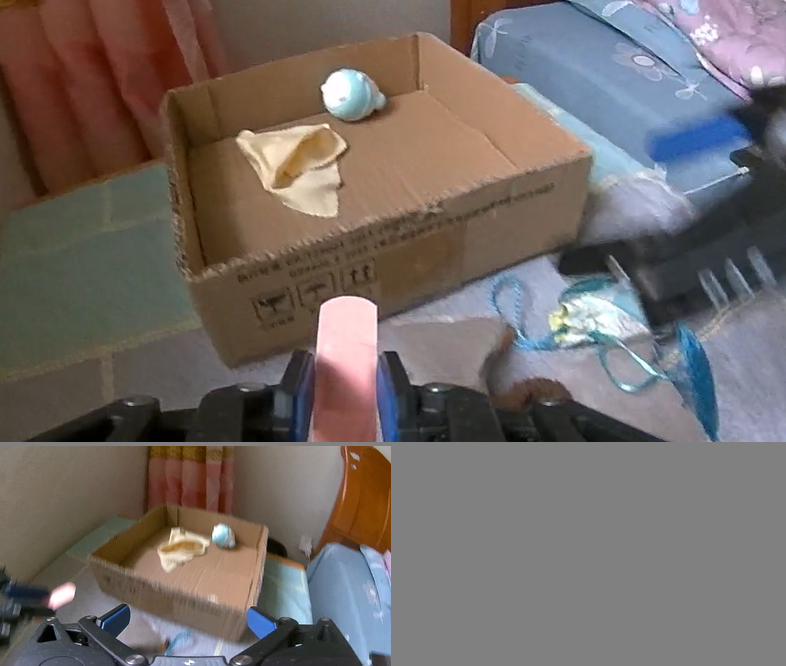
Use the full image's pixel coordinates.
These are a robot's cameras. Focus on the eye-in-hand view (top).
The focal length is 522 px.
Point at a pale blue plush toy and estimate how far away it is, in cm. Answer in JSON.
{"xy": [350, 95], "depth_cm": 44.3}
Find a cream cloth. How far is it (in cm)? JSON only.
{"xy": [298, 163], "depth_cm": 40.1}
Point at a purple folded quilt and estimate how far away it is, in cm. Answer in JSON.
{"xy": [758, 14], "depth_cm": 81.4}
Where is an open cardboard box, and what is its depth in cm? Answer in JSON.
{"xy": [387, 231], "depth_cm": 27.1}
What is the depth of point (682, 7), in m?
0.82
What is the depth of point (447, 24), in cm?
129.2
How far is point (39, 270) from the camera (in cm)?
37.4
